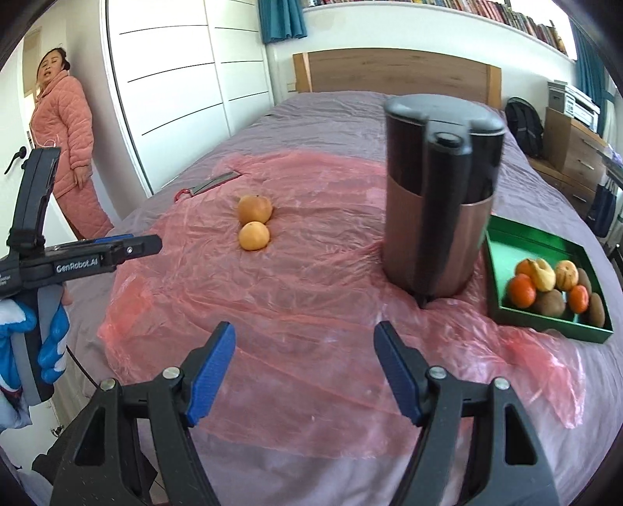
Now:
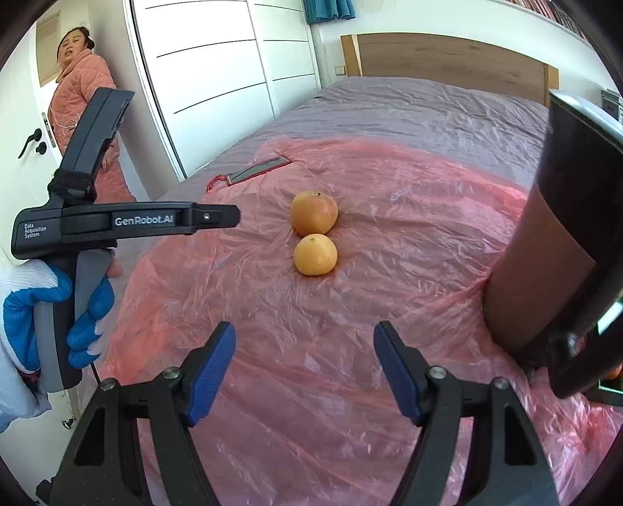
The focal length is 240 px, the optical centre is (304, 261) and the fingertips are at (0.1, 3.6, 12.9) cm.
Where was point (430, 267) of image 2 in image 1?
[336, 236]
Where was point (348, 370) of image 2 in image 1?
[273, 300]
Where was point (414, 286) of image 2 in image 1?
[322, 248]
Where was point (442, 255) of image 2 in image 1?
[345, 227]
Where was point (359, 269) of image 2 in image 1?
[284, 242]
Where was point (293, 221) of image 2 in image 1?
[239, 216]
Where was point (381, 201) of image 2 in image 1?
[305, 197]
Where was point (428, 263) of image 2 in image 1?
[334, 233]
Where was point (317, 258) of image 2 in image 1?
[255, 236]
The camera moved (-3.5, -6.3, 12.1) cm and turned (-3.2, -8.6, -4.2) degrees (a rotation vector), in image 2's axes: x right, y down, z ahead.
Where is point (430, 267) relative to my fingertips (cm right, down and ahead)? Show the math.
In image 1: (336, 236)
Lens distortion: too large to triangulate
Depth by eye ≈ 24.7 cm
Right of the camera ≈ 14.5 cm
Down from the camera ≈ 0.8 cm
Offset = (right, down, depth) − fingertips = (14.5, 0.8, 24.7) − (0.1, 3.6, 12.9) = (14.4, -2.8, 11.8) cm
Is that point where the fingertips would close? no
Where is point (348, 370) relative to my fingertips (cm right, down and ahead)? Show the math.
In image 1: (273, 300)
Lens distortion: too large to triangulate
Depth by eye ≈ 19.1 cm
Right of the camera ≈ 3.8 cm
Down from the camera ≈ 9.5 cm
Offset = (right, down, depth) − fingertips = (3.8, 9.5, 19.1) − (0.1, 3.6, 12.9) = (3.7, 5.9, 6.2) cm
Is that point where the fingertips would close? no
